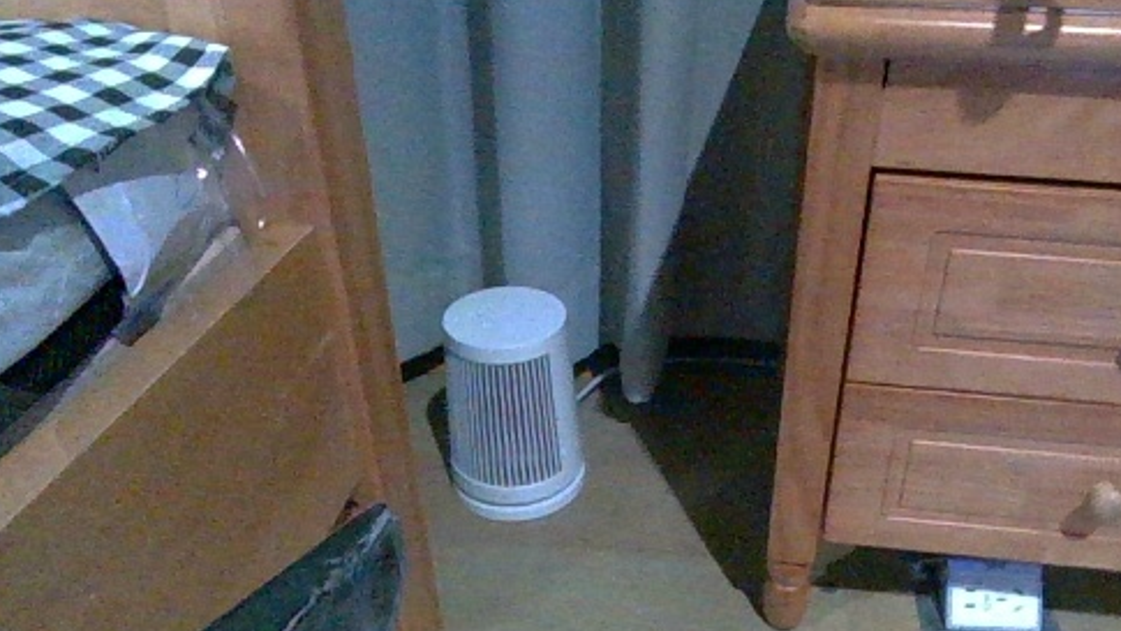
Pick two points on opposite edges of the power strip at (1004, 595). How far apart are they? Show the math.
Real size ≈ 8.3 cm
Endpoints: (943, 594), (1042, 597)
Apparent size = √((1042 - 943)² + (597 - 594)²) = 99 px
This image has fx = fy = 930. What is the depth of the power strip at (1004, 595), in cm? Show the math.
Distance = focal length · real size / apparent size = 930 · 8.3 / 99 = 78.0 cm
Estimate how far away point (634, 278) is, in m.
0.93
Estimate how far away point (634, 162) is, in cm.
87.3
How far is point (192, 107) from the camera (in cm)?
40.0
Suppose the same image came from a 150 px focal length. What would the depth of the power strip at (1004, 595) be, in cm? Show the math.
Distance = focal length · real size / apparent size = 150 · 8.3 / 99 = 12.6 cm
